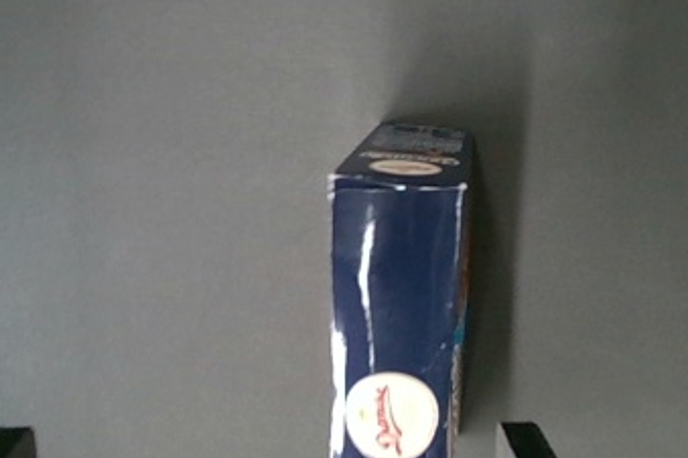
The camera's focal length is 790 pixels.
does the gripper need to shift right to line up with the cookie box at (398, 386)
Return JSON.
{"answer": true}
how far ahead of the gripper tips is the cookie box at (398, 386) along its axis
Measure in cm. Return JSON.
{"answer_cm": 6.6}
